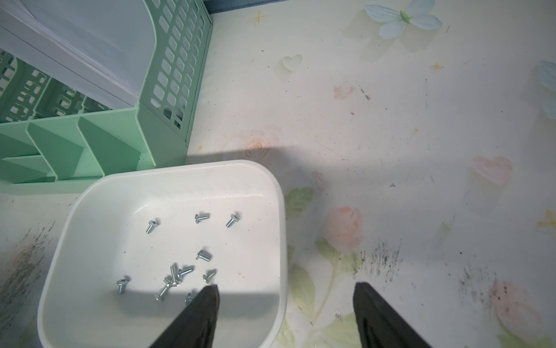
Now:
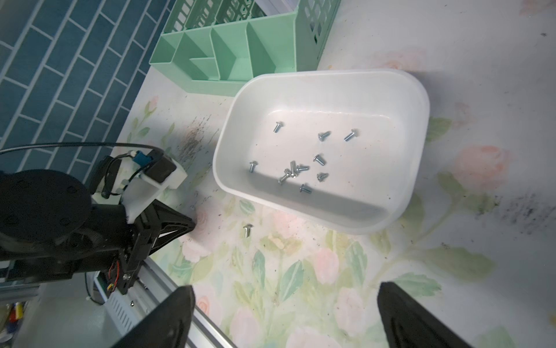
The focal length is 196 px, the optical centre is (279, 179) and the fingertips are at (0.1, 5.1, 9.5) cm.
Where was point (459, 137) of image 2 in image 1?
[322, 203]
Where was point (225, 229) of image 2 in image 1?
out of view
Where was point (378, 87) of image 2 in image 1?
[241, 174]
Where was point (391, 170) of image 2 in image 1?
[276, 249]
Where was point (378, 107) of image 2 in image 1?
[250, 187]
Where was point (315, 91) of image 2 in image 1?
[180, 183]
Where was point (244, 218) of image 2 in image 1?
out of view
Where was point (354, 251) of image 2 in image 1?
out of view
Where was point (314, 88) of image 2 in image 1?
[177, 180]
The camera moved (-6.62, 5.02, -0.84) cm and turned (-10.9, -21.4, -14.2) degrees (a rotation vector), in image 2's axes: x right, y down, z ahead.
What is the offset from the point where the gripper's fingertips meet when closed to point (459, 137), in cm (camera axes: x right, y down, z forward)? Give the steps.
In image 1: (322, 203)
Lens distortion: small
Without the rotation = (322, 203) rotated by (10.9, 21.4, 14.2) degrees = (404, 188)
Parallax in x = 404 - 459 = -55 px
Pixels from centre = 404 - 279 = 125 px
Depth = (focal length * move right - pixels from centre * move ahead) / parallax = (196 * (-6.62) - 125 * (-0.84)) / (-55) = (-1297.52 - (-105)) / (-55) = -1192.52 / (-55) = 21.7 cm
Right of the camera ≈ 20.0 cm
Down from the camera ≈ -4.4 cm
Offset = (right, down, depth) - fingertips = (20.0, -4.4, 21.7) - (0.1, 5.1, 9.5) = (19.9, -9.5, 12.2) cm
Would closing now pinch that exact spot? no
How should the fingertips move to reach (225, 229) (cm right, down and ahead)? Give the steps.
In image 1: out of view, so can't triangulate
Depth ≈ 32.7 cm
Right of the camera ≈ -9.1 cm
Down from the camera ≈ 7.8 cm
Offset = (right, down, depth) - fingertips = (-9.1, 7.8, 32.7) - (0.1, 5.1, 9.5) = (-9.2, 2.7, 23.2) cm
Would closing now pinch that exact spot? no
